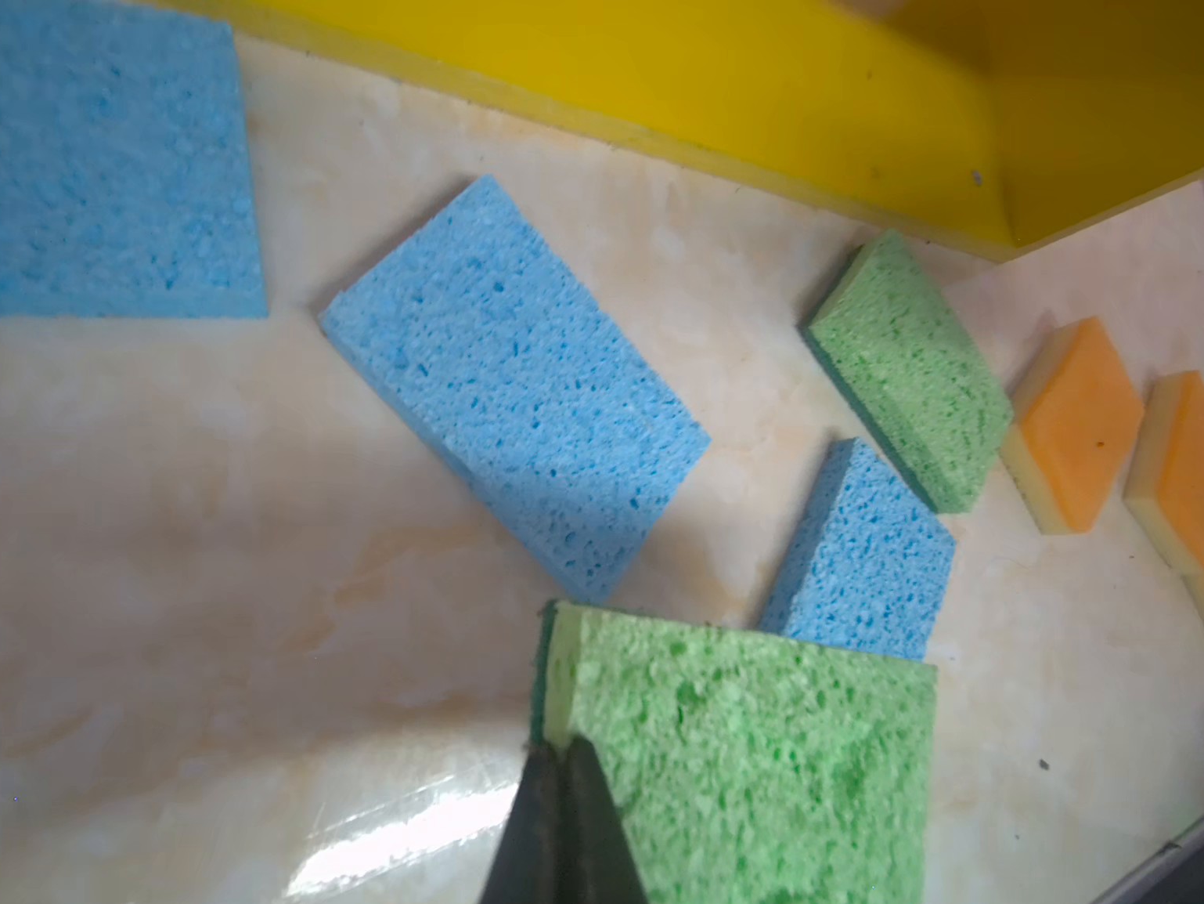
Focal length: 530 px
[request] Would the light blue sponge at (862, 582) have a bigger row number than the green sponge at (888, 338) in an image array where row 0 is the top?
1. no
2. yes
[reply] 2
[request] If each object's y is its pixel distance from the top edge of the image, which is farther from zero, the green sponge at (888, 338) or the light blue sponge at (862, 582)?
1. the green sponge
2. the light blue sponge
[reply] 2
